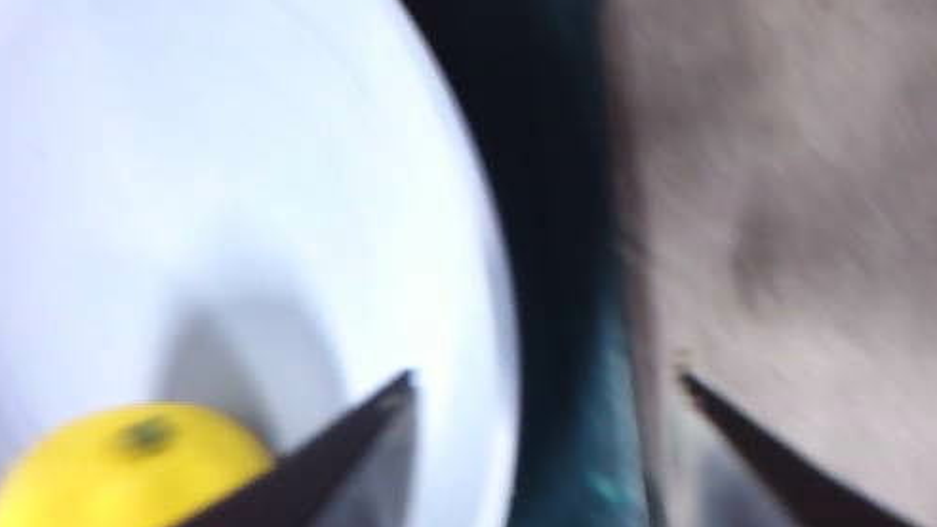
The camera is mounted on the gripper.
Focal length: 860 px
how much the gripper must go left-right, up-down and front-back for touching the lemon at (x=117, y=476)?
7.8 centimetres left, 2.7 centimetres down, 2.5 centimetres forward.
